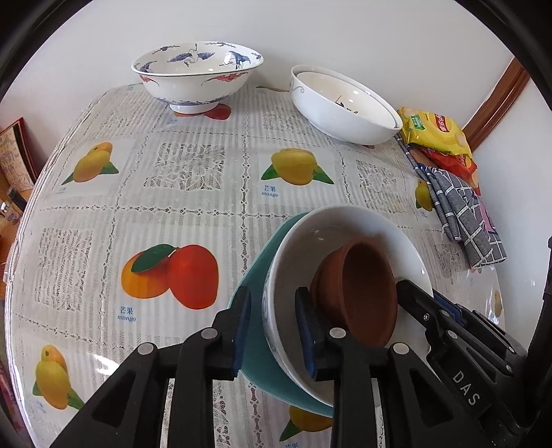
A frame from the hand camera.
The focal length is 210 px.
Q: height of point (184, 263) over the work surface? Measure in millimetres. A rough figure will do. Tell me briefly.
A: It's 0 millimetres up.
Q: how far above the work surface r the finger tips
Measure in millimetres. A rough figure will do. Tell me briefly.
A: I'd estimate 35 millimetres.
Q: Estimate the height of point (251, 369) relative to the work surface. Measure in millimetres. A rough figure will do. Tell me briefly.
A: It's 41 millimetres up.
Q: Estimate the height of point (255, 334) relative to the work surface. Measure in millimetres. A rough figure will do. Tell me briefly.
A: Its height is 41 millimetres.
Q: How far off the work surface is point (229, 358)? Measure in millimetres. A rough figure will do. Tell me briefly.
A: It's 83 millimetres up.
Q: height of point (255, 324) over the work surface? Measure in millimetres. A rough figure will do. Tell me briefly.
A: Its height is 41 millimetres.
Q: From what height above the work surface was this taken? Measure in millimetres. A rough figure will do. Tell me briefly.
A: It's 164 millimetres up.
